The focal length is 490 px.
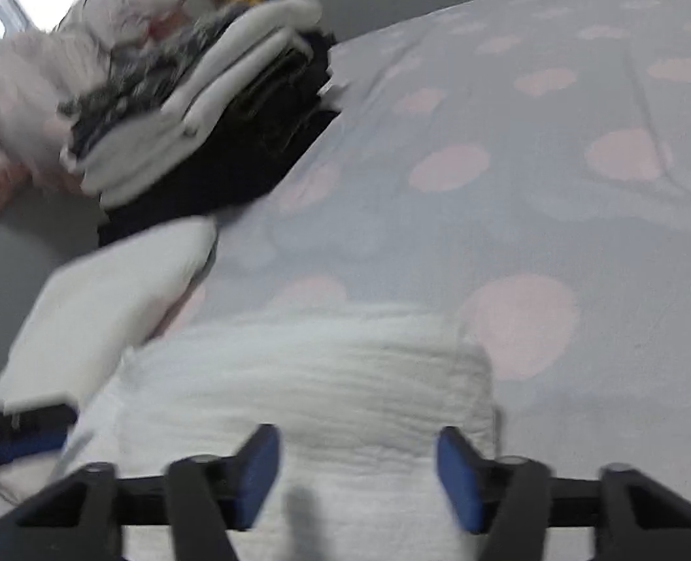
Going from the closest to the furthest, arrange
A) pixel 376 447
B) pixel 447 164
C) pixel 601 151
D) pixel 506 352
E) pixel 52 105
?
pixel 376 447, pixel 506 352, pixel 601 151, pixel 447 164, pixel 52 105

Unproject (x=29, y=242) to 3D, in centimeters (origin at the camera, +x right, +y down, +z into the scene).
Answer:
(-93.9, -13.1, 123.1)

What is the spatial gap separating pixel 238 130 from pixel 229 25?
0.157 m

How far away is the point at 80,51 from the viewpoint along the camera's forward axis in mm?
1194

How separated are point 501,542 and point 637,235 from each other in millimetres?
241

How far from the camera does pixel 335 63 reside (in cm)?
93.2

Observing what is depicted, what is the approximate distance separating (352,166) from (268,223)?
0.327 ft

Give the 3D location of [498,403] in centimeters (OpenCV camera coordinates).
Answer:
(6.9, 5.5, 20.7)

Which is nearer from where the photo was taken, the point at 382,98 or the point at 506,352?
the point at 506,352

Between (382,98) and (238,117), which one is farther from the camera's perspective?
(382,98)

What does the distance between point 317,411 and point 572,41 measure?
58.0cm

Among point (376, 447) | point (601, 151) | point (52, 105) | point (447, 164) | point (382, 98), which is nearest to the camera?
point (376, 447)

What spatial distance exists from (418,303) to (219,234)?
0.284 meters

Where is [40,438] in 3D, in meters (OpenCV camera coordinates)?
(-0.158, 0.077, 0.206)

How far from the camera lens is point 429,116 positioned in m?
0.490

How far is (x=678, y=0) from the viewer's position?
52.8 cm

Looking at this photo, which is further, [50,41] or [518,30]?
[50,41]

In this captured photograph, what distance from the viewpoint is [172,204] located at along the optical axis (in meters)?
0.550

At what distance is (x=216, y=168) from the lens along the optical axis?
0.503 metres

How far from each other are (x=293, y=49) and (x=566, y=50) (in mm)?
336

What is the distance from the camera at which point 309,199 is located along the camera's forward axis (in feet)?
1.511

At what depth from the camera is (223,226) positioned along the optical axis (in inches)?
20.01

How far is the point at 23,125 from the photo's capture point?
95.8 cm
